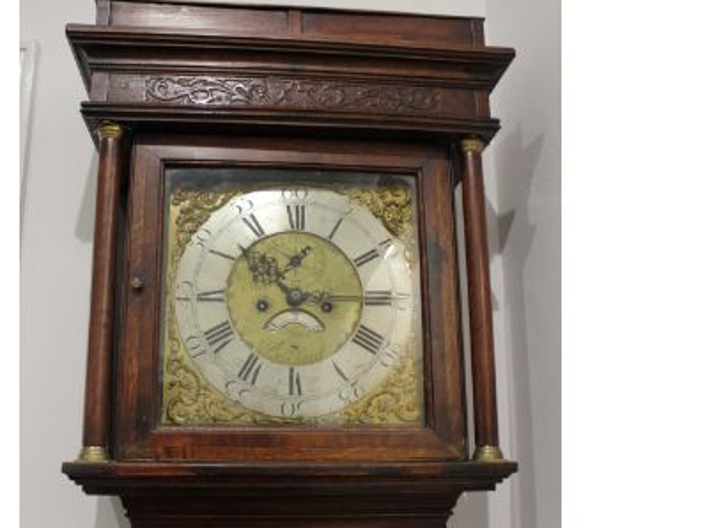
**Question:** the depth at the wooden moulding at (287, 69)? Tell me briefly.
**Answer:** 5.2 feet from the camera.

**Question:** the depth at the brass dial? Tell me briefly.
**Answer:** 5.1 feet from the camera.

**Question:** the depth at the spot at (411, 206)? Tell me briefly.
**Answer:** 5.2 feet from the camera.

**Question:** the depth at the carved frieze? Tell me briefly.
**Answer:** 5.1 feet from the camera.

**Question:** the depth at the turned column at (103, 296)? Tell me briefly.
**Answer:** 4.9 feet from the camera.

